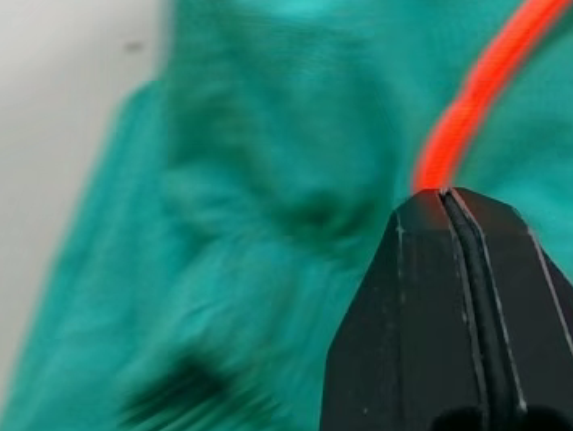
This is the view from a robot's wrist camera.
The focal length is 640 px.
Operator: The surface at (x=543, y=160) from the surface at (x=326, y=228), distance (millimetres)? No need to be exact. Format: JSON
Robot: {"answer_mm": 37}
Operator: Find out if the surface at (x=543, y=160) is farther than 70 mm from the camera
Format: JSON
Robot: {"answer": true}
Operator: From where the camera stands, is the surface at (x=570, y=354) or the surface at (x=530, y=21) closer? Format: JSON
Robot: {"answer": "surface at (x=570, y=354)"}
